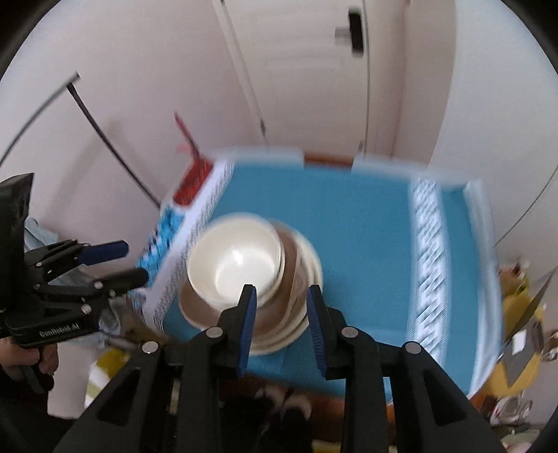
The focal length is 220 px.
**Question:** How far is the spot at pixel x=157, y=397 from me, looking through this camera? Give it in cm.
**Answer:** 4.6 cm.

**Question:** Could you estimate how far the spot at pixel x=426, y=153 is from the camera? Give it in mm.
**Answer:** Its depth is about 488 mm.

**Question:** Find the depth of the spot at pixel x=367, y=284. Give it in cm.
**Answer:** Maybe 28.6 cm.

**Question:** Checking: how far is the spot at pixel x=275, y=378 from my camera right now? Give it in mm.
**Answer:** 240 mm, roughly.

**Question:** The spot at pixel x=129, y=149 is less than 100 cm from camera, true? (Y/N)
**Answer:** Y

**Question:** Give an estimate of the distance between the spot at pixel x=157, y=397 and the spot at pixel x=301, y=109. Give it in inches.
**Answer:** The distance is about 58.2 in.

